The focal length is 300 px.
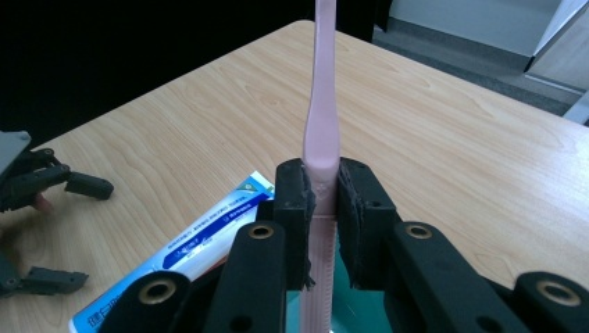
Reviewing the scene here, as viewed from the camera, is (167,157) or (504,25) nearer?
(167,157)

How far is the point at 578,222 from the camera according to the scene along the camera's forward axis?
0.253 m

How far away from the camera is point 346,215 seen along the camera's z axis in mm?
86

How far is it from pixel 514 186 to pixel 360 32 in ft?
3.420

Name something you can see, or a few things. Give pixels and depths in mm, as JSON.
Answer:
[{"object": "toothbrush handle", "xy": [322, 104], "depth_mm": 96}, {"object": "teal cup", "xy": [361, 308], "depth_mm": 194}]

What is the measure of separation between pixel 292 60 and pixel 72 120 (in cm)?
45.6

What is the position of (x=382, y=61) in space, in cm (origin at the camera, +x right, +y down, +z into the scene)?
(13.0, -15.3, 44.0)

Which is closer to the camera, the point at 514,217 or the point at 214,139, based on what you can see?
the point at 514,217

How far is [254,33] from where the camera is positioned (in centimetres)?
81.2

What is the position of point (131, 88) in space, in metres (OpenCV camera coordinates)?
(-0.351, -0.168, 0.648)

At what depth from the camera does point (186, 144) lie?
36.5cm

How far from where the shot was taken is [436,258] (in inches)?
2.40

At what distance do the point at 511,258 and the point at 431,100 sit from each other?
0.675 ft

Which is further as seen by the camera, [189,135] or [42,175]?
[189,135]

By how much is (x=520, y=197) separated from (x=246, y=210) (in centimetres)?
24.9

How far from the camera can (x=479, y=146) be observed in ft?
1.042

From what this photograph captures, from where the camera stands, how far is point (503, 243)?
9.77 inches

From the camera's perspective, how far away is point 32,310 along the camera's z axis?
25.2 centimetres
